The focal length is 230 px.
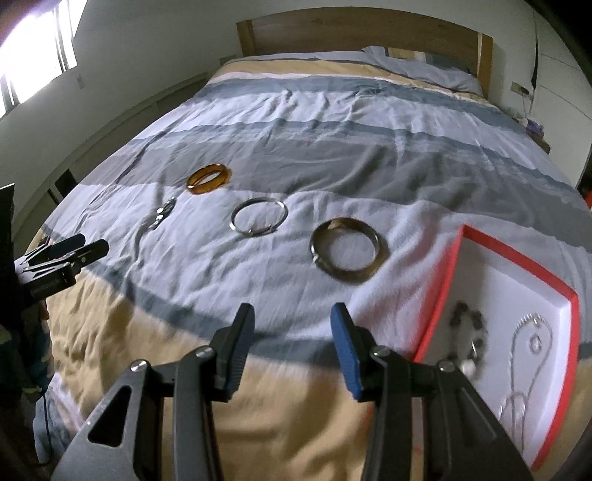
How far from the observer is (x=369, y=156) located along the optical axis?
0.328m

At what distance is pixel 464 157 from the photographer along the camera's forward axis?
12.46 inches

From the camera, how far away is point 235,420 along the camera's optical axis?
13.3 cm

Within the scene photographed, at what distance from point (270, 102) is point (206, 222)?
0.522m

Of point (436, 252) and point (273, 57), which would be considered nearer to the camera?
point (436, 252)

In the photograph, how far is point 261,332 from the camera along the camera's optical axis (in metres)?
0.182

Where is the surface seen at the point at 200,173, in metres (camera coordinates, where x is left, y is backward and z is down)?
(0.162, -0.359, -0.133)

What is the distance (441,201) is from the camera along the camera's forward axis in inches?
9.75

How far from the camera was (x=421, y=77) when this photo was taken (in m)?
0.833

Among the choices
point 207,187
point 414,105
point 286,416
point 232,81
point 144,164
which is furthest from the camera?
point 232,81

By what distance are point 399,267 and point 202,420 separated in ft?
0.662

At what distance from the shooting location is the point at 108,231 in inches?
12.02

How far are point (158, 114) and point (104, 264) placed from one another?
1578mm

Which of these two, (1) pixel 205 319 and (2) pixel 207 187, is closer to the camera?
(1) pixel 205 319

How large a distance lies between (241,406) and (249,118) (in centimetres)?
60.1

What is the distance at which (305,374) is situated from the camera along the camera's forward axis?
0.151 metres

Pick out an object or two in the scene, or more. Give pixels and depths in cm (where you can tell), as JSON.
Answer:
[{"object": "dark bronze bangle", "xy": [348, 255]}, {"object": "beaded bracelet", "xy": [467, 333]}, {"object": "amber bangle", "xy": [209, 178]}, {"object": "metal watch", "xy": [160, 216], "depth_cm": 30.8}, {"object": "thin silver bangle", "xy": [259, 220]}, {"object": "red-rimmed white tray", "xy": [499, 308]}]

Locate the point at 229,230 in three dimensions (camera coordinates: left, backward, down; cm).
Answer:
(7.5, -26.3, -2.2)
